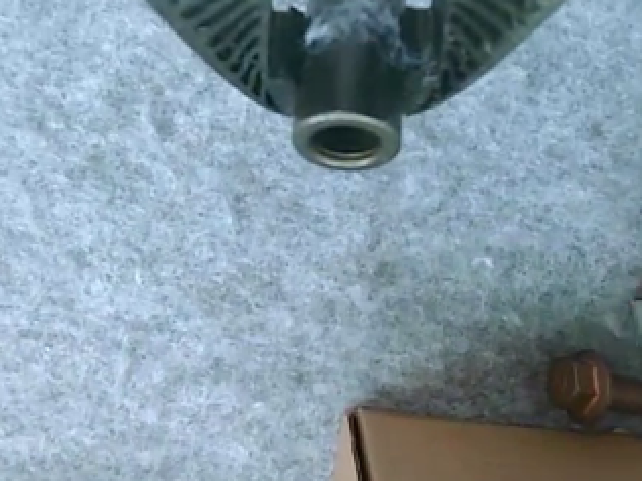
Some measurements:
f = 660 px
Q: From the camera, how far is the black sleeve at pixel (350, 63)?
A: 10.8 cm.
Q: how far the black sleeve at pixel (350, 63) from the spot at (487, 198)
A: 8.7 cm.
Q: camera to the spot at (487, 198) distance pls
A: 18.4 cm.
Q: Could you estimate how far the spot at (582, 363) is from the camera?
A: 18.9 cm.
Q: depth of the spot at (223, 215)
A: 17.6 cm.
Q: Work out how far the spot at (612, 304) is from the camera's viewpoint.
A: 19.8 cm.
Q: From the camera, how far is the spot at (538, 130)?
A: 18.0 cm.
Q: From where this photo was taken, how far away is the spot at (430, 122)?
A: 17.6 cm.
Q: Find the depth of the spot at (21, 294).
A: 17.5 cm.
